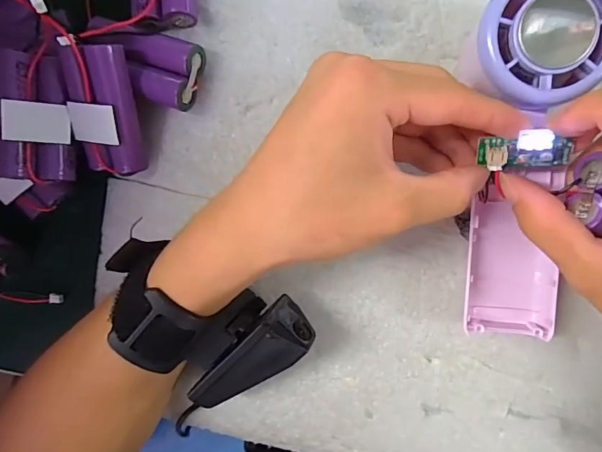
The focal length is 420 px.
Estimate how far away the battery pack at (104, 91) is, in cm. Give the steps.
Opposite edges: (89, 44), (119, 173)
True span ≈ 7.2 cm
Apparent span = sqrt((119 - 89)^2 + (173 - 44)^2) = 132 px
Distance = focal length * true span / apparent span = 420 * 7.2 / 132 = 22.9 cm
